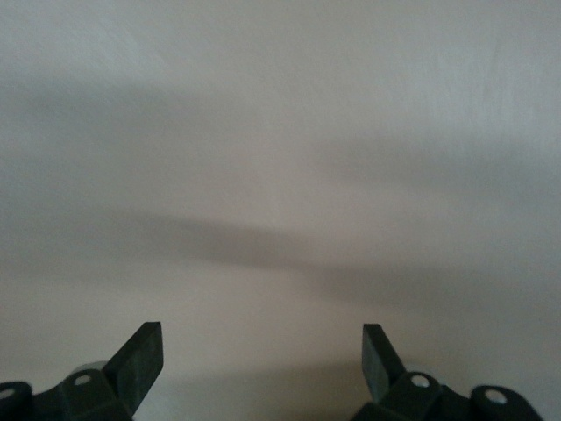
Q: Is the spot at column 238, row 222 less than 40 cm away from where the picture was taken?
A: yep
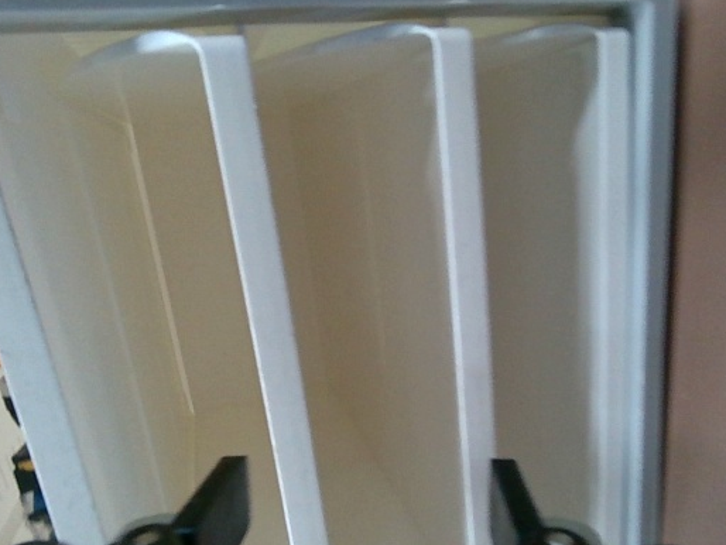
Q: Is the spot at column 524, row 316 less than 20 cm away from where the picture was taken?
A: nope
